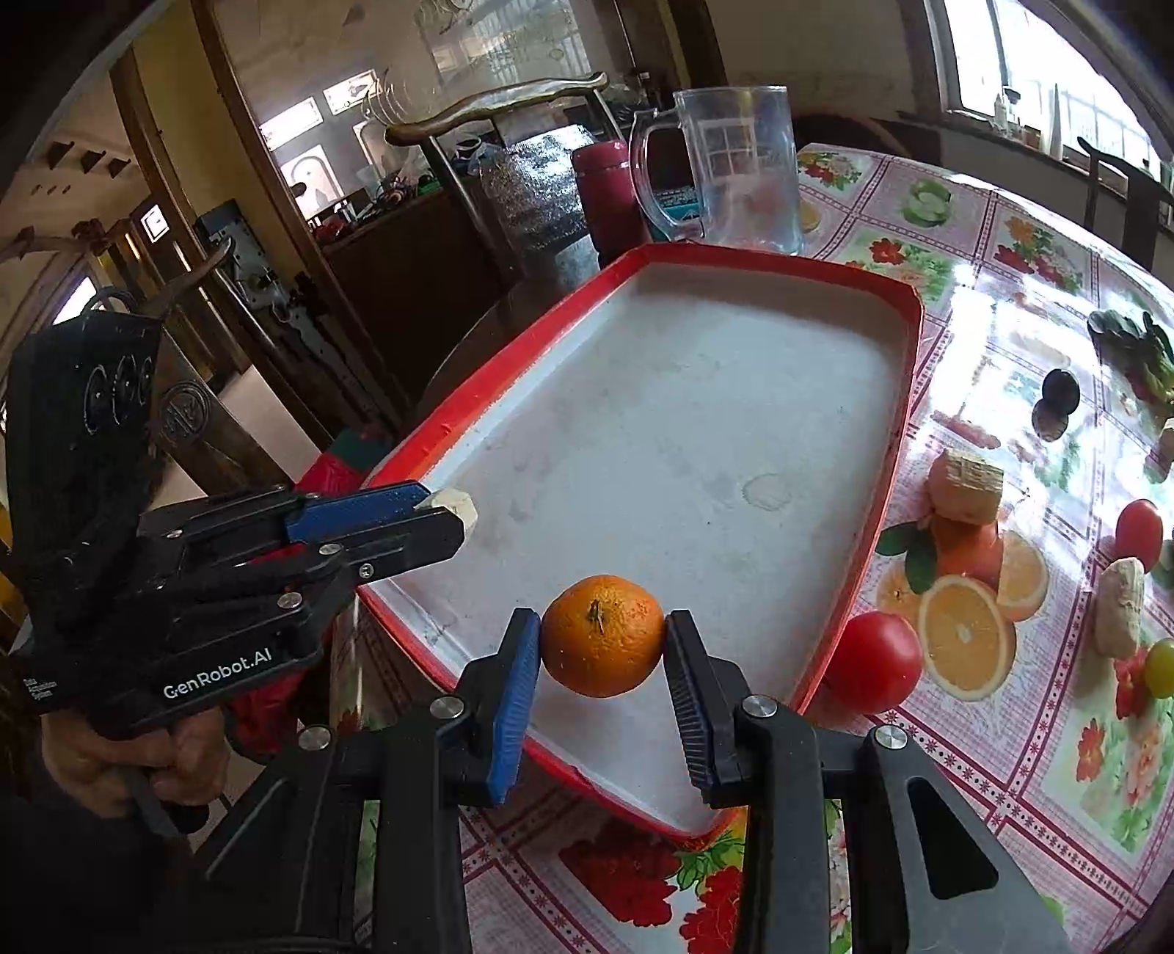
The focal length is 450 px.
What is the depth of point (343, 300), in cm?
90.7
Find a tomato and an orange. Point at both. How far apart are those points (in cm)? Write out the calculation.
Tomato: pixel (874, 663), depth ≈ 10.5 cm
Orange: pixel (602, 635), depth ≈ 10.9 cm
Offset across the image ≈ 7.8 cm
Depth offset = 10.9 - 10.5 = 0.4 cm
Straight-line distance = √(offset across the image² + depth offset²) = √(7.8² + 0.4²) = 7.8 cm
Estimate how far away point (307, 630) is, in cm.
9.1
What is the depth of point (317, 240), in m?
0.843
